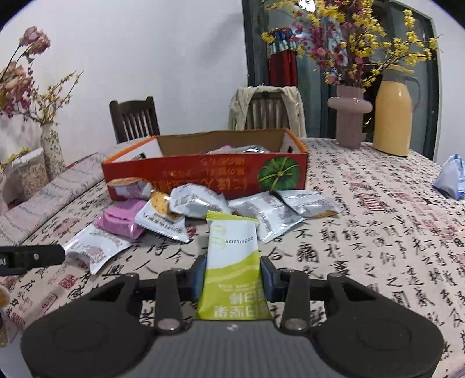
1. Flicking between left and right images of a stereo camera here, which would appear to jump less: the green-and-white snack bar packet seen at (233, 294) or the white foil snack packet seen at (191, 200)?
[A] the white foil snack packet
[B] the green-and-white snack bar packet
A
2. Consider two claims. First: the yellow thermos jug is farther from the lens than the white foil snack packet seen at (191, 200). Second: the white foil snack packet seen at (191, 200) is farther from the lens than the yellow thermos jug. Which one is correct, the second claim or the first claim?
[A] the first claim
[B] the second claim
A
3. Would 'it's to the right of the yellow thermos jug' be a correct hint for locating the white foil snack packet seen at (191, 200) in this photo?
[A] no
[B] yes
A
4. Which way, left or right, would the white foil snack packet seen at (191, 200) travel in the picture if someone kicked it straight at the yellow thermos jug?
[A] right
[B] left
A
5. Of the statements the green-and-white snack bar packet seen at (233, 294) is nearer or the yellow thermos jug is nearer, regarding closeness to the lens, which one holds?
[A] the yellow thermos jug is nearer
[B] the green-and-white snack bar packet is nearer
B
